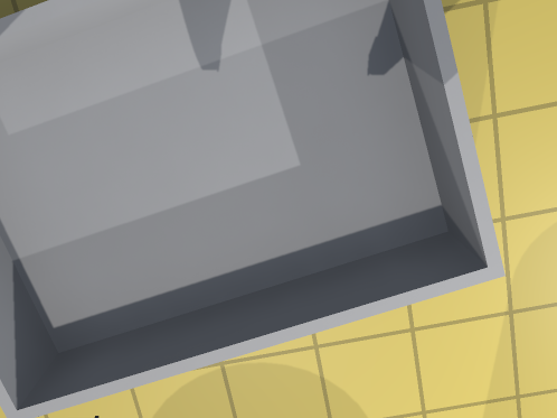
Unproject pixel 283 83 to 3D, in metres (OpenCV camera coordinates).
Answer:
(0.003, -0.066, 0.276)

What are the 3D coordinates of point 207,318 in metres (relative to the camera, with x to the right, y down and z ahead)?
(-0.040, 0.061, 0.292)

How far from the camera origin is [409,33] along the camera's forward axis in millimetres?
249

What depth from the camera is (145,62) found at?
271mm

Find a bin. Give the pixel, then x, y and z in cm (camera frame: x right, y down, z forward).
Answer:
(194,165), at (-4.6, -2.4, 28.6)

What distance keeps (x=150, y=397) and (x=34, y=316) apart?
0.09 metres

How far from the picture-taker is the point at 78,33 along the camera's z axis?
0.27 m

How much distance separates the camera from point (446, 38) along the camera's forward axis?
21.9cm

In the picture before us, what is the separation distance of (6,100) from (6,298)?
0.11 m

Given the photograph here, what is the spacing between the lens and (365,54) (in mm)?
273

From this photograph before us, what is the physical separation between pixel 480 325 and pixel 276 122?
0.17 m

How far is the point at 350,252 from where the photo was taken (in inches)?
11.87

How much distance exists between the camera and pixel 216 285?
0.30m

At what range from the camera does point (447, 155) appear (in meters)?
0.25

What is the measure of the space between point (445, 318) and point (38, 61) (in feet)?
0.89
